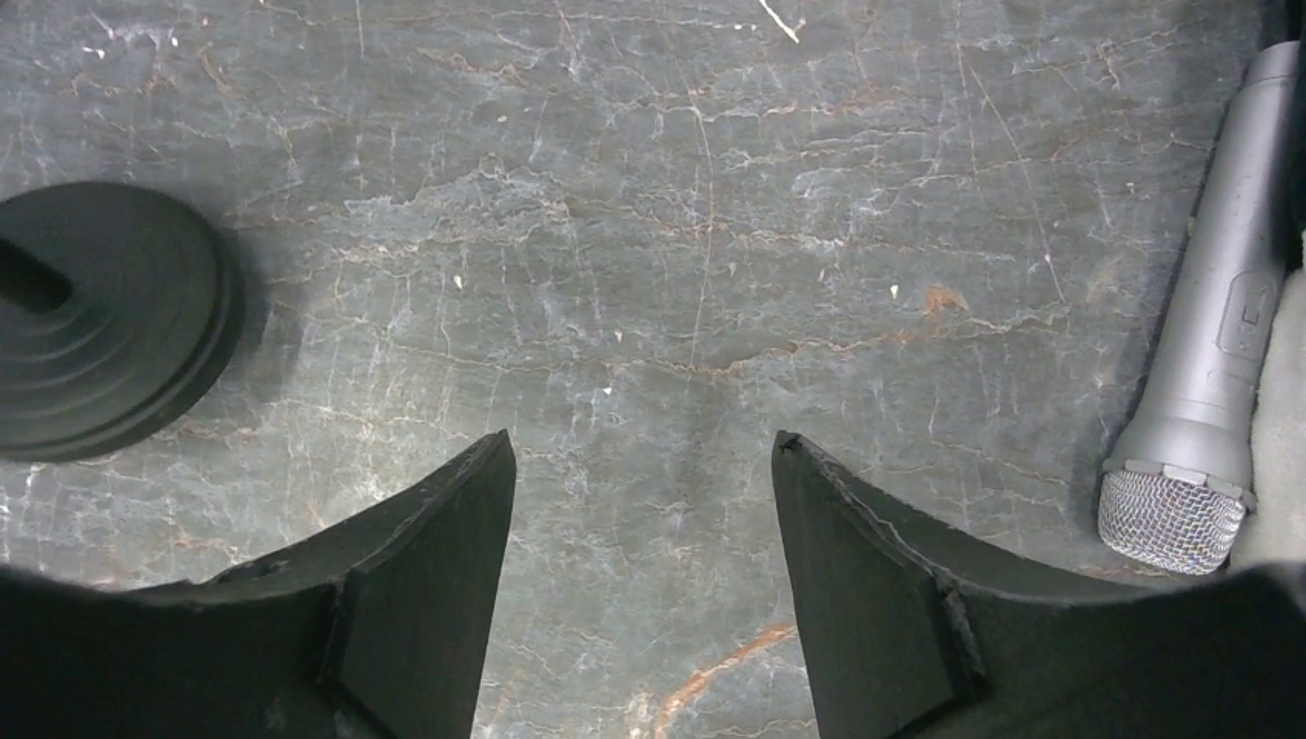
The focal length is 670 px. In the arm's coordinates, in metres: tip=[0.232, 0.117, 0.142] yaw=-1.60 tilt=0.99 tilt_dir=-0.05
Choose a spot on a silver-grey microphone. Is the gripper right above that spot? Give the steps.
Silver-grey microphone: pixel (1177, 470)
Where the gripper would land: (635, 442)
Error right in the picture ≈ 0.204 m
Error up in the picture ≈ -0.010 m
Picture right, in the arm's axes = (cos(yaw), sin(yaw)) = (cos(-1.60), sin(-1.60)) = (-0.029, -1.000)
Picture up, in the arm's axes = (-sin(yaw), cos(yaw)) = (1.000, -0.029)
Move = error right × picture right + error up × picture up = 0.204 × (-0.029, -1.000) + (-0.010) × (1.000, -0.029) = (-0.016, -0.204) m
Goal = tip + move = (0.232, 0.117) + (-0.016, -0.204) = (0.216, -0.087) m
Distance to move = √((-0.016)² + (-0.204)²) = 0.205 m
Lined up (within 0.02 m)? 0.205 ≥ 0.02, so no
